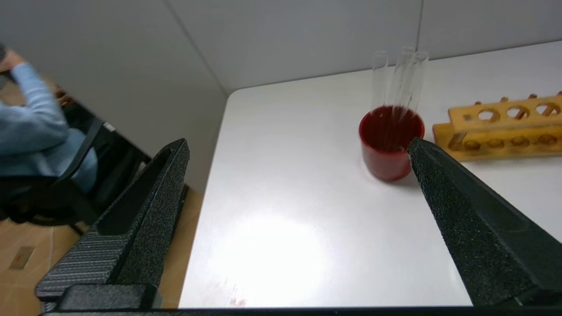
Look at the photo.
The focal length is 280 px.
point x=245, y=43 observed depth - 54.4 cm
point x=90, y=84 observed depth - 70.0 cm
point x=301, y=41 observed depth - 52.6 cm
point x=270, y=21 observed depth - 49.6 cm
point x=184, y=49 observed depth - 57.2 cm
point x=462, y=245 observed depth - 8.7 cm
